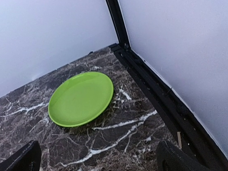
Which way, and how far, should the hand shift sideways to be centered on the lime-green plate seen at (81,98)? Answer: It comes to 0.037 meters to the left.
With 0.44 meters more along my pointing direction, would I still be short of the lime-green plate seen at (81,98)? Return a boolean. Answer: false
